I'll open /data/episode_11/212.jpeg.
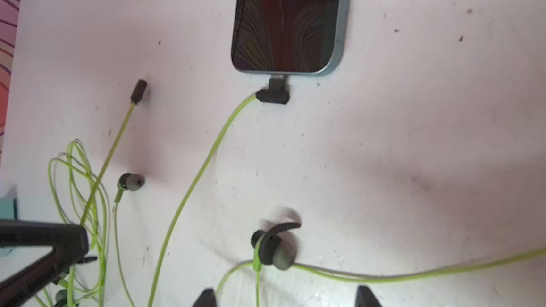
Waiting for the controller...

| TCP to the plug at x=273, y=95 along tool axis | 10.2 centimeters. |
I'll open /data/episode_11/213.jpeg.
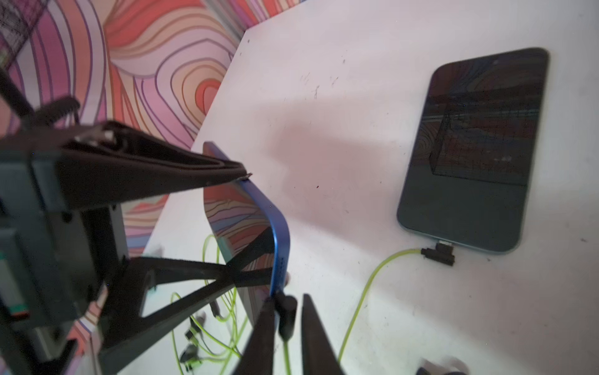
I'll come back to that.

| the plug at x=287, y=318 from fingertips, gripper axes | 0.1 centimeters to the left, 0.1 centimeters down and 0.4 centimeters back. |
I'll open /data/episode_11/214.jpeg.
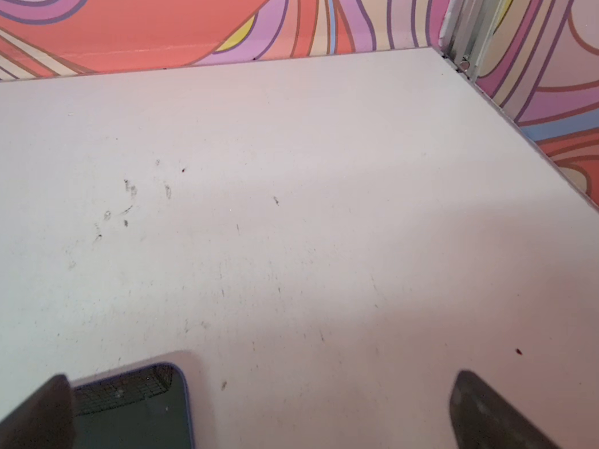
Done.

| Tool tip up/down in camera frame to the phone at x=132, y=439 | Down. |
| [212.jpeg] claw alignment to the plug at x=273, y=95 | 1.0 centimeters to the left and 2.3 centimeters up. |
